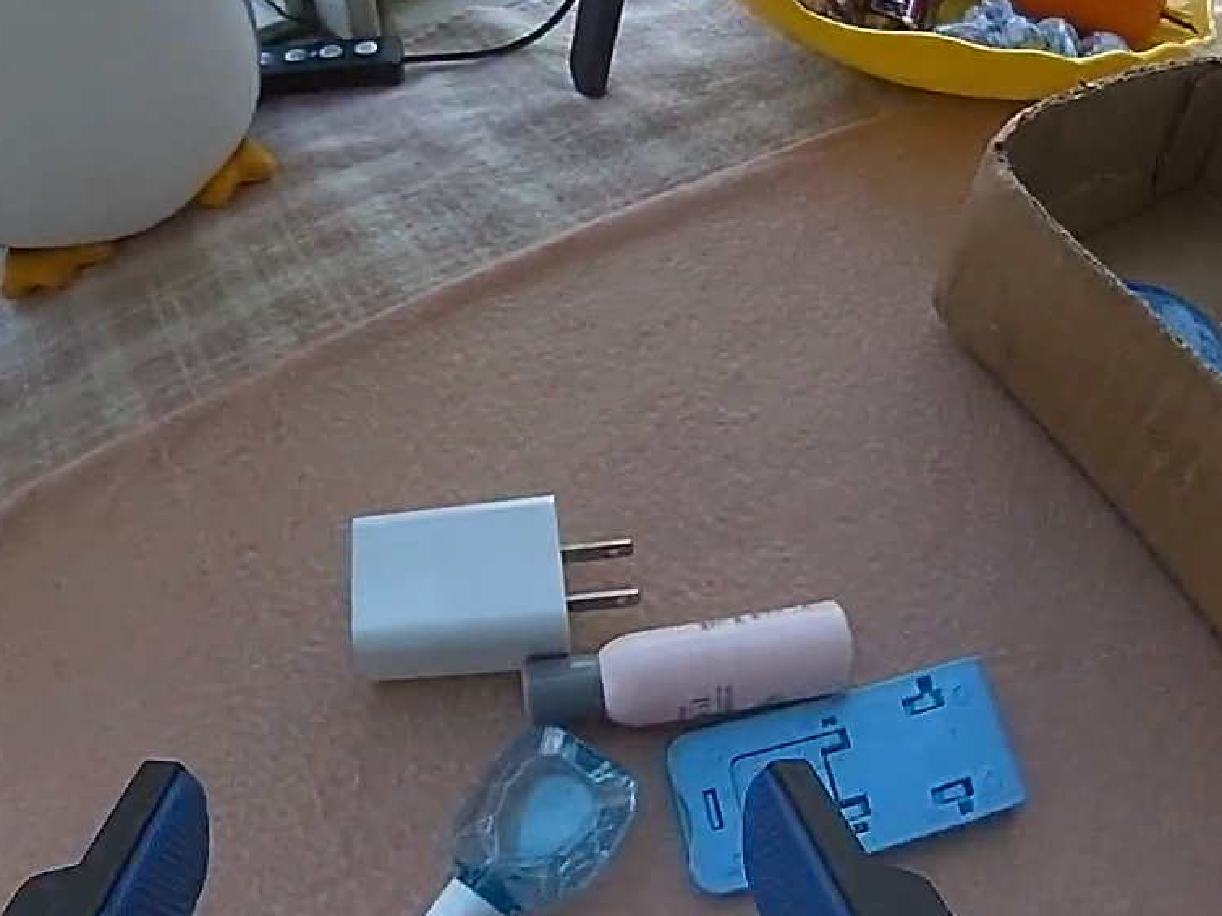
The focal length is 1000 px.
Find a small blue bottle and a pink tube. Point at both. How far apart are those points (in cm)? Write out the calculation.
Small blue bottle: pixel (536, 843), depth ~ 18.8 cm
Pink tube: pixel (691, 669), depth ~ 20.2 cm
Difference in the image plane ~ 4.6 cm
Depth difference = 20.2 - 18.8 = 1.4 cm
Distance = sqrt(difference in the image plane**2 + depth difference**2) = sqrt(4.6**2 + 1.4**2) = 4.8 cm
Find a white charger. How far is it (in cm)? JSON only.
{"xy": [455, 588], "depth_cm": 21.1}
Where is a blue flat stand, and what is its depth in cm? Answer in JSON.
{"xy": [902, 774], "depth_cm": 19.5}
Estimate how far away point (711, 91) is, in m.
0.338
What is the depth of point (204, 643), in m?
0.234
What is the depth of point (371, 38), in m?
0.360
